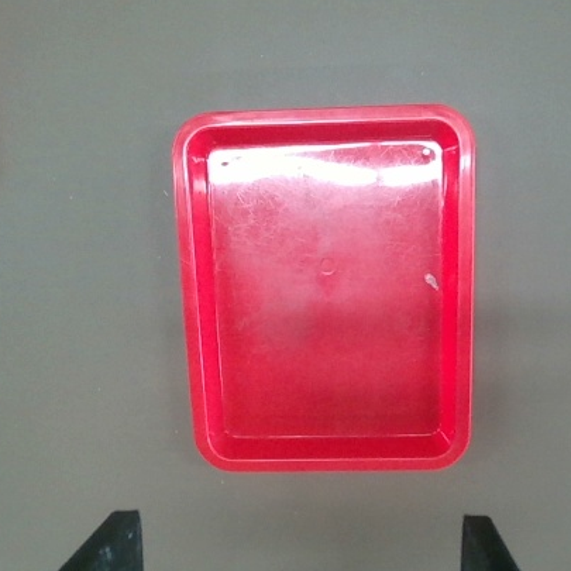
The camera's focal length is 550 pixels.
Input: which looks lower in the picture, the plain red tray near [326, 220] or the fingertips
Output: the fingertips
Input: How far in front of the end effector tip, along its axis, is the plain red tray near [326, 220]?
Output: ~36.3 cm
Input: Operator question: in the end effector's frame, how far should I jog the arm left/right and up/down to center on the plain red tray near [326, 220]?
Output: left by 0.2 cm / up by 11.9 cm
